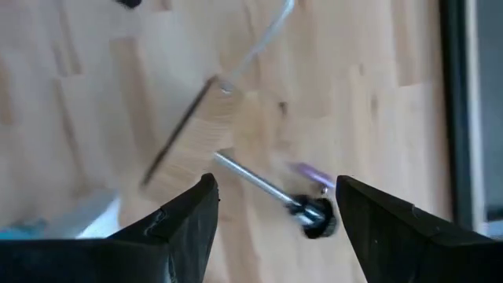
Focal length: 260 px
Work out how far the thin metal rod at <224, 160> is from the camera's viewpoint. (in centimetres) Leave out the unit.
33.5
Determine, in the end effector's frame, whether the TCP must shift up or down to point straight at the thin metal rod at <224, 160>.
down
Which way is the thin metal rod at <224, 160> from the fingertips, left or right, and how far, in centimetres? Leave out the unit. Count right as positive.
-5.4
